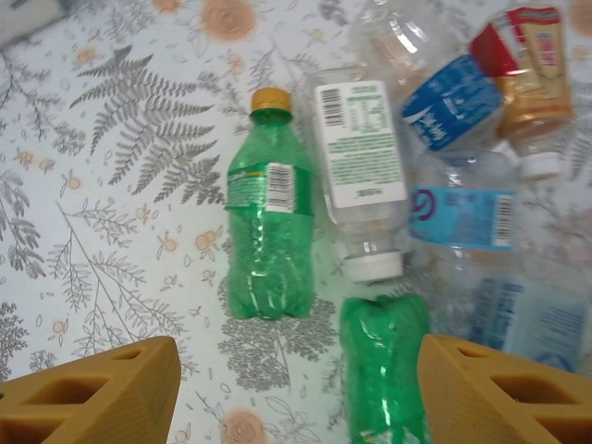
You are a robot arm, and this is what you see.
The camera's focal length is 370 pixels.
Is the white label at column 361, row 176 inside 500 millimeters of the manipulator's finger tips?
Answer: yes
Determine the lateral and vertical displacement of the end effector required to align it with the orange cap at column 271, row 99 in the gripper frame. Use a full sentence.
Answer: Move the gripper 19 millimeters to the left and 36 millimeters up.
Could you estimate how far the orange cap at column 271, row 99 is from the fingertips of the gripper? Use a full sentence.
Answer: Right now, the orange cap at column 271, row 99 is 202 millimeters from the gripper tips.
